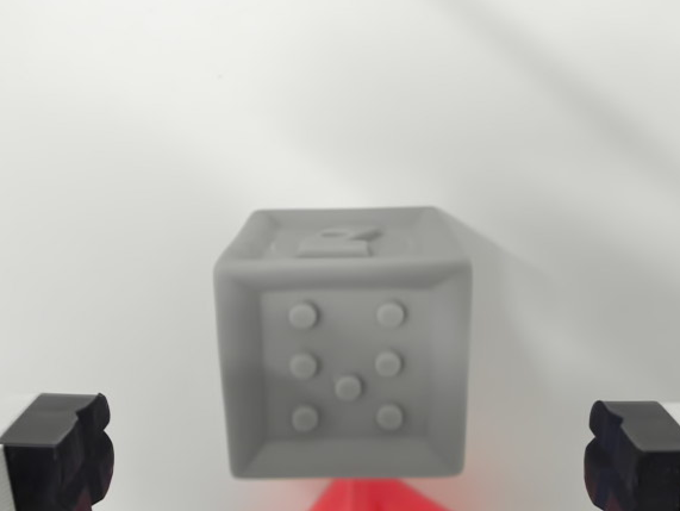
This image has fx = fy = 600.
How far is the spot at (666, 168) from me, looking through this camera? (in millimetres)

Around 173 mm.

How far is the spot at (330, 285) from me, looking through this camera? (in millimetres)

Around 131 mm.

How far is the spot at (521, 481) from me, looking through this camera? (in millimetres)

Around 204 mm.

